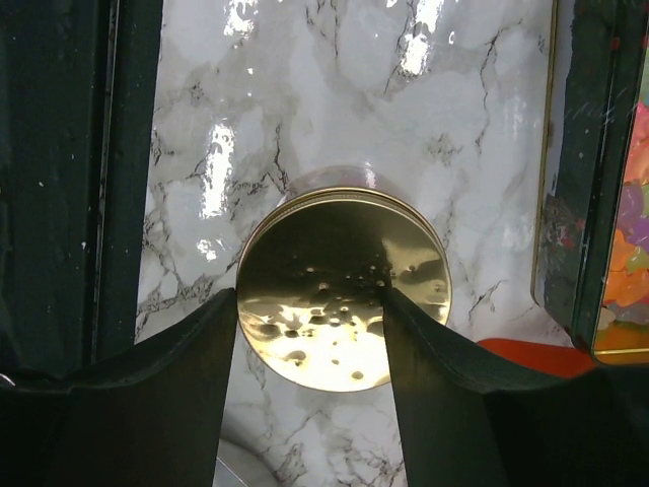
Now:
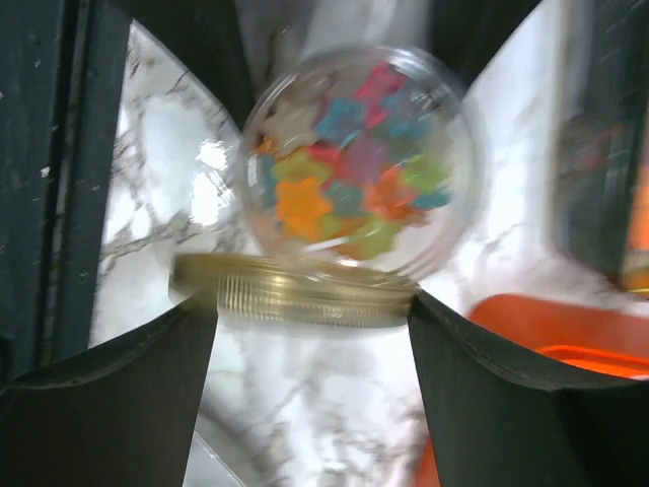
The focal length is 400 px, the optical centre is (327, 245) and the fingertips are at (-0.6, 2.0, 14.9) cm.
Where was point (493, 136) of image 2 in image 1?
[486, 204]
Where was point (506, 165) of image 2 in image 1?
[495, 231]
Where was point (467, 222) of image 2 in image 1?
[462, 279]
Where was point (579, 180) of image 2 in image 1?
[557, 252]
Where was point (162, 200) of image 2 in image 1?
[187, 266]
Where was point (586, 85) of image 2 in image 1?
[566, 172]
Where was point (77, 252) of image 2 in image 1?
[114, 303]
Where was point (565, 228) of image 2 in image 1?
[545, 291]
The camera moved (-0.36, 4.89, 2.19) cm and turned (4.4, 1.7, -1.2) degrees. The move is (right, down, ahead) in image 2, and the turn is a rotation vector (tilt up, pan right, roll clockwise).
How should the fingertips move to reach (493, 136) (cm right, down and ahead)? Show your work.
In image 1: (486, 204)
Lens distortion: small
Corrected for the turn = (486, 204) rotated by (-4.4, -1.7, 1.2) degrees = (472, 238)
Parallax in y = 238 - 136 = 102 px
Pixels from centre = 238 - 245 = -7 px
Depth = (focal length · move down - pixels from centre · move ahead) / parallax = (400 · 4.89 - (-7) · 2.19) / 102 = (1956 - (-15.33)) / 102 = 1971.33 / 102 = 19.3 cm
Right of the camera = (x - centre x) · depth / focal length = (493 - 327) · 19.3 / 400 = 8.0 cm
Down from the camera = (y - centre y) · depth / focal length = (136 - 245) · 19.3 / 400 = -5.3 cm
From the fingertips = (right, down, depth) - fingertips = (8.0, -5.3, 19.3) - (-0.6, 2.0, 14.9) = (8.6, -7.3, 4.4) cm
Would the fingertips close on that exact spot? no
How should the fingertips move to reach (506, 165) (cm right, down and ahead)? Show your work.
In image 1: (495, 231)
Lens distortion: small
Corrected for the turn = (495, 231) rotated by (-4.4, -1.7, 1.2) degrees = (481, 265)
Parallax in y = 265 - 165 = 100 px
Pixels from centre = 265 - 245 = 20 px
Depth = (focal length · move down - pixels from centre · move ahead) / parallax = (400 · 4.89 - 20 · 2.19) / 100 = (1956 - 43.8) / 100 = 1912.2 / 100 = 19.1 cm
Right of the camera = (x - centre x) · depth / focal length = (506 - 327) · 19.1 / 400 = 8.5 cm
Down from the camera = (y - centre y) · depth / focal length = (165 - 245) · 19.1 / 400 = -3.8 cm
From the fingertips = (right, down, depth) - fingertips = (8.5, -3.8, 19.1) - (-0.6, 2.0, 14.9) = (9.1, -5.8, 4.2) cm
Would the fingertips close on that exact spot? no
